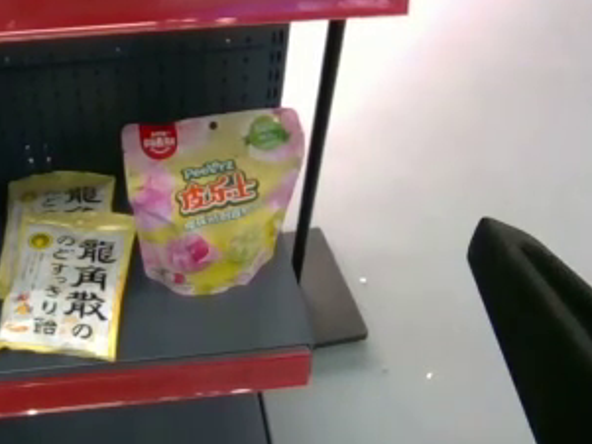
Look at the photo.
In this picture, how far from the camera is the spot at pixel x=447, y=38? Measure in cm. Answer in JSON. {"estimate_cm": 201.1}
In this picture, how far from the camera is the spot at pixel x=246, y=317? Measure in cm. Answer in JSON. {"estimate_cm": 69.7}
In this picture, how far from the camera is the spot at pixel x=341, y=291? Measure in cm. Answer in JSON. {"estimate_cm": 138.5}
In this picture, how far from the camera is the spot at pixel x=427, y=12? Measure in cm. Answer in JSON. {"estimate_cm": 207.5}
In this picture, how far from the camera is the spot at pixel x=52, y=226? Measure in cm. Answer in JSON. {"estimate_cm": 70.9}
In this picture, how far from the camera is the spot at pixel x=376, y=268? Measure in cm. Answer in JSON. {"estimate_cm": 145.4}
